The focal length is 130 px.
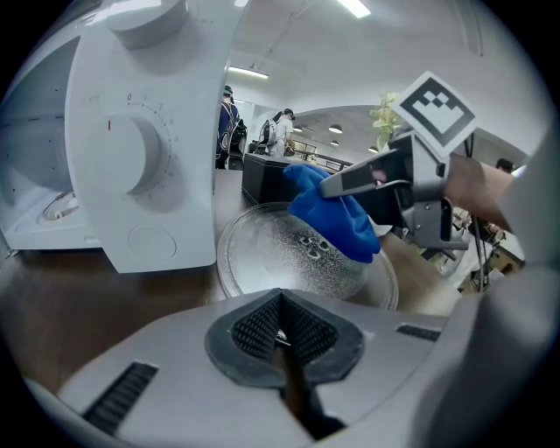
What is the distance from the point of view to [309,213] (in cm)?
18.6

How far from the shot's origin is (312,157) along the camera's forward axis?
10.331 feet

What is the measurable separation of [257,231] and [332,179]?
123mm

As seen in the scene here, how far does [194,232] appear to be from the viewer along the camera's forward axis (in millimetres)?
90

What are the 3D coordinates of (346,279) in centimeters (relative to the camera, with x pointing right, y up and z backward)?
(8.2, -6.9, -14.7)

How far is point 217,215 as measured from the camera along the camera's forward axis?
212 mm

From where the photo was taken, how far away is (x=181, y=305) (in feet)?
0.277

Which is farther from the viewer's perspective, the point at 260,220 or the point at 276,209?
the point at 276,209

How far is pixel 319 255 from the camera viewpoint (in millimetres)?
177

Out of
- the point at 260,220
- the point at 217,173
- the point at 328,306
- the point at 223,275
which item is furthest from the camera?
the point at 217,173

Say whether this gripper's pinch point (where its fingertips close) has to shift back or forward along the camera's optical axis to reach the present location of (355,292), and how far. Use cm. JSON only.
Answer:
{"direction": "forward", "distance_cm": 2.2}

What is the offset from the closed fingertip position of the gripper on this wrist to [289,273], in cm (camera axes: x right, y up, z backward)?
(0.2, -0.2, -3.1)

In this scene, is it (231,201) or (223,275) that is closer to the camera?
(223,275)

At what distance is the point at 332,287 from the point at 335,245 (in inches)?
2.36

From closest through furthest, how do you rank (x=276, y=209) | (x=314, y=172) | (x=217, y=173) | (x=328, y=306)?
(x=328, y=306) → (x=314, y=172) → (x=276, y=209) → (x=217, y=173)

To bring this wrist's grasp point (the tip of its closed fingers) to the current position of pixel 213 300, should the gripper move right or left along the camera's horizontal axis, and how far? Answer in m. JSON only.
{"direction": "left", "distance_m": 0.065}

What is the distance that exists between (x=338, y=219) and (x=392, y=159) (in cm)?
9.2

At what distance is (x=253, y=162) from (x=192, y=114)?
0.715ft

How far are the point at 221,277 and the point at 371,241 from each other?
17.9 centimetres

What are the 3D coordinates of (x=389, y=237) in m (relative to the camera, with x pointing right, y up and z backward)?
(0.303, -0.038, -0.302)

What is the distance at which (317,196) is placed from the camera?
177 mm

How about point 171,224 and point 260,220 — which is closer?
point 171,224

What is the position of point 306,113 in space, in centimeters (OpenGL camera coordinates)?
(81.6, 335.8, -328.5)

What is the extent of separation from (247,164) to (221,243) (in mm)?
208

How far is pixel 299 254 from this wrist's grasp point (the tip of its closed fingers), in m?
0.066

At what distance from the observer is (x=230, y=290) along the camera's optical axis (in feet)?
0.349

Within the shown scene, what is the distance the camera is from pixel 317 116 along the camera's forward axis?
3600mm
